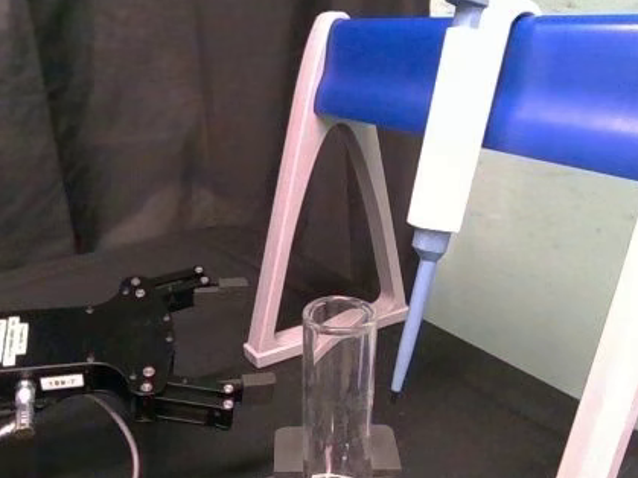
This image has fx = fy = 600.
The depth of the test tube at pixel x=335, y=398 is 133 millimetres.
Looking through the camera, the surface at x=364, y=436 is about 139 millimetres away.
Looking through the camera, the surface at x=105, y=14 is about 668 millimetres away.
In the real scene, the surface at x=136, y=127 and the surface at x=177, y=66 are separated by 90 millimetres, point to point.
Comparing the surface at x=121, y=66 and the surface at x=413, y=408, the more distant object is the surface at x=121, y=66.
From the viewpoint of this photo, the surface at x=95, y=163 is 714 millimetres away.
